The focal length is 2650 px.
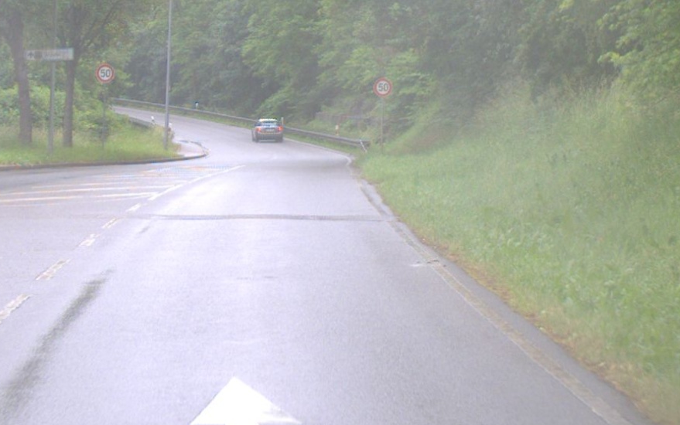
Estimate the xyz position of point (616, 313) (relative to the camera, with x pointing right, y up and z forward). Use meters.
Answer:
(1.84, -0.67, 17.77)

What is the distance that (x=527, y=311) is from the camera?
732 inches

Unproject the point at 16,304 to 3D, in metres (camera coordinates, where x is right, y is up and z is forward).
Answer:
(-2.24, -0.63, 18.37)

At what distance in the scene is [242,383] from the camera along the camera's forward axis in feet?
44.3

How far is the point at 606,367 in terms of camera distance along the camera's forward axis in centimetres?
1490

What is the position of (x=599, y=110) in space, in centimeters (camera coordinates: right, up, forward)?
(473, 185, 4852)

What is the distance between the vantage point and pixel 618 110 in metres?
44.7

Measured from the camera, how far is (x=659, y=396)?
13216 mm

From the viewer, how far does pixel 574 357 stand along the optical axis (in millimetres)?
15087

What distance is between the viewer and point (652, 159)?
35.2 m

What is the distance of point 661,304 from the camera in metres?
18.1

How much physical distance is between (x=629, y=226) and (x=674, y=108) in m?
11.7

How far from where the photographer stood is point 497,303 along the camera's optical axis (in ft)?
62.5
